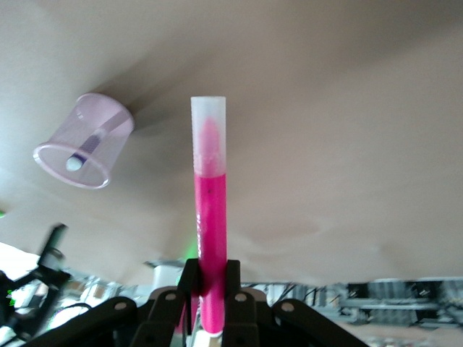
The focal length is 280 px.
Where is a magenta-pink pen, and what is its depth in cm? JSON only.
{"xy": [207, 108], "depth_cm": 11.9}
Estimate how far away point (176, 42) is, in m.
0.29
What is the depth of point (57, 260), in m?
0.52
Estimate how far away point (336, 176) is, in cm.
42.5
